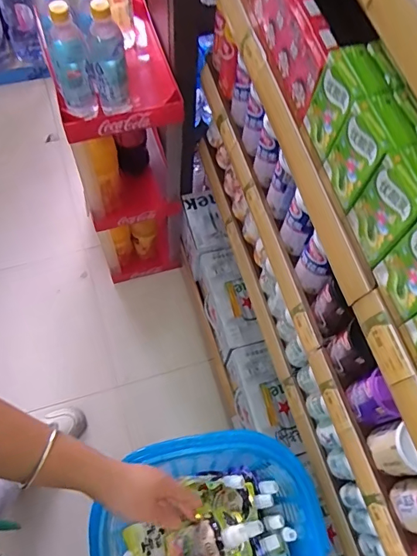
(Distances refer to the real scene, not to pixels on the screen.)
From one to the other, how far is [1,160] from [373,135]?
164.5 centimetres

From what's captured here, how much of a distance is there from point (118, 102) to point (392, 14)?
0.534 meters

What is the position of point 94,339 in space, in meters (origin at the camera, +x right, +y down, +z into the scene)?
(-0.390, 0.213, 1.475)

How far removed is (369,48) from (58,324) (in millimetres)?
1288

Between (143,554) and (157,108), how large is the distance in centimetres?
80.1

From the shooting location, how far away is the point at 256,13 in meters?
0.610

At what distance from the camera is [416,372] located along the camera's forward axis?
427 millimetres

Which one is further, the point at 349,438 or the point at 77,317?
the point at 77,317

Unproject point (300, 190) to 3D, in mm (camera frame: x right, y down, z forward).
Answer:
(121, -113, 600)

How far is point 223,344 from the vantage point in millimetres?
1206

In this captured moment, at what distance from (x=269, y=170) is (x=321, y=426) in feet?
1.436

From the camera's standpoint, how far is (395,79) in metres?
0.446

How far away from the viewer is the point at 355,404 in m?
0.585

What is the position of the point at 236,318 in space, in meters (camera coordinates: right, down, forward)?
(0.068, 0.108, 1.133)

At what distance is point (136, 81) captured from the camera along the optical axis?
101.4cm

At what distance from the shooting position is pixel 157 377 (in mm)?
1389

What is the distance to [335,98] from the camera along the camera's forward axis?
0.469 m

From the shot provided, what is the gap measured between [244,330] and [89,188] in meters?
0.519

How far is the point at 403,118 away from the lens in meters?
0.425
